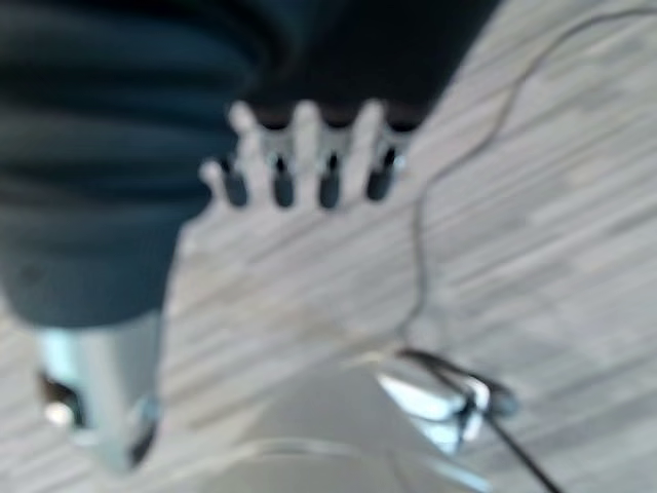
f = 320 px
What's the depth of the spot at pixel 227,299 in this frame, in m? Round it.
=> Maybe 0.75 m.
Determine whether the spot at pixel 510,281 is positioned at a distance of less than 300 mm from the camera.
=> no
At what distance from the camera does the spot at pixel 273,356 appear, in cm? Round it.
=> Looks like 70 cm.
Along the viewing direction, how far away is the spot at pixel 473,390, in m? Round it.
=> Close to 0.57 m.
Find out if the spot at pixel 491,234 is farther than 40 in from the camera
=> no
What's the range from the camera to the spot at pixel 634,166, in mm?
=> The spot at pixel 634,166 sits about 573 mm away.
